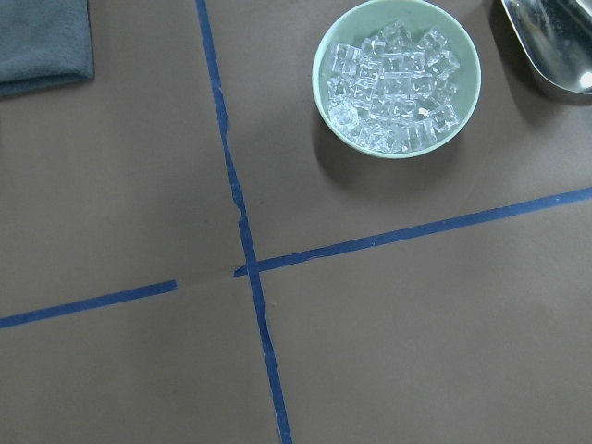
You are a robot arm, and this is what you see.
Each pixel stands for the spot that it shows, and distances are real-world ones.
> how far the spot at pixel (436, 47) from the spot at pixel (76, 34)
Reply in plain English.
~335 mm
> How far away does the spot at pixel (76, 34) sit from the point where this was shot? Reply in plain English.
Looks like 408 mm.
> What's the distance to the spot at pixel (14, 268) from the camera position? Reply in plain English.
The spot at pixel (14, 268) sits about 406 mm away.
> Distance of the spot at pixel (243, 97) relative to the spot at pixel (17, 156)? Reply in plain English.
Estimated: 229 mm.
> how far away is the spot at pixel (356, 408) from the camera in this shot
Reply in plain English.
Its depth is about 379 mm.
> what depth is the spot at pixel (243, 97) at
Reply in plain English.
About 411 mm.
> More than 600 mm between the camera and the spot at pixel (436, 47)?
nope
